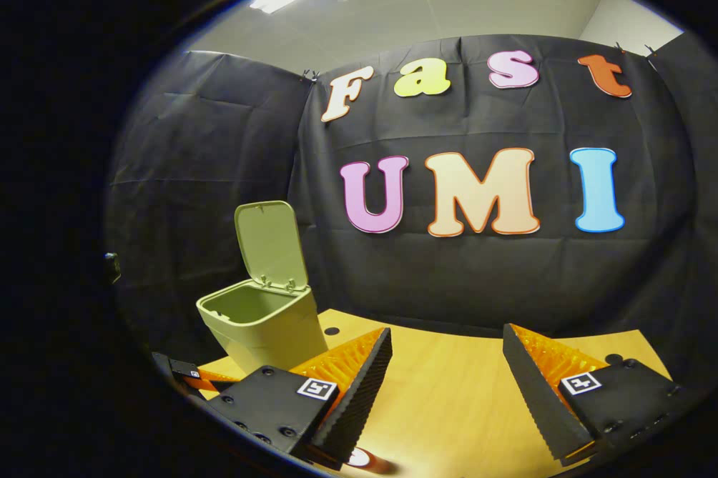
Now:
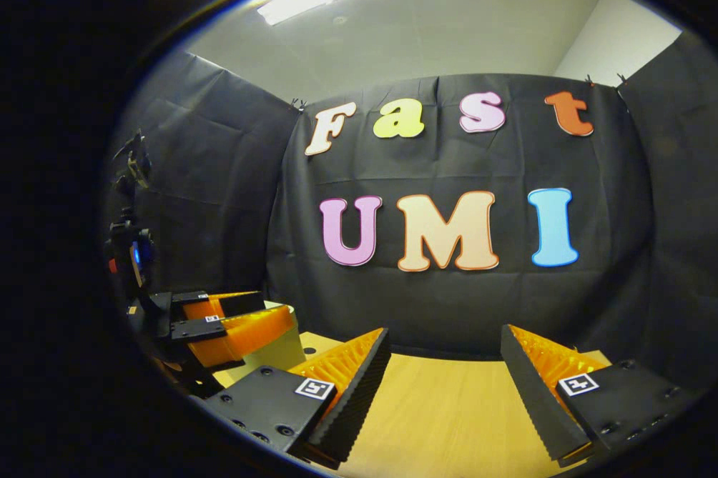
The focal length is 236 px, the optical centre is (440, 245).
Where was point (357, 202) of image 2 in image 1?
[381, 164]
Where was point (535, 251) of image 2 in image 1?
[579, 214]
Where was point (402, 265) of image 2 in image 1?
[432, 230]
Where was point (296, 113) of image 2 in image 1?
[308, 83]
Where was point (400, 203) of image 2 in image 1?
[429, 162]
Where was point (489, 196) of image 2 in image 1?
[528, 153]
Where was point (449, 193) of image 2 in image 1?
[483, 151]
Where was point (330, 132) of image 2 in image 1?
[347, 96]
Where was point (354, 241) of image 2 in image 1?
[379, 206]
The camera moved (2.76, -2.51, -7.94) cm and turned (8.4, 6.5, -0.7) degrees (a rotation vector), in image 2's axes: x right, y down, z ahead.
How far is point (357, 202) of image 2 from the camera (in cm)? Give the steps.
Same point in image 1: (381, 164)
Lens distortion: too large to triangulate
Depth by eye ≈ 89.5 cm
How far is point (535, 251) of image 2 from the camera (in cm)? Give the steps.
Same point in image 1: (579, 214)
Lens distortion: too large to triangulate
Depth by eye ≈ 74.7 cm
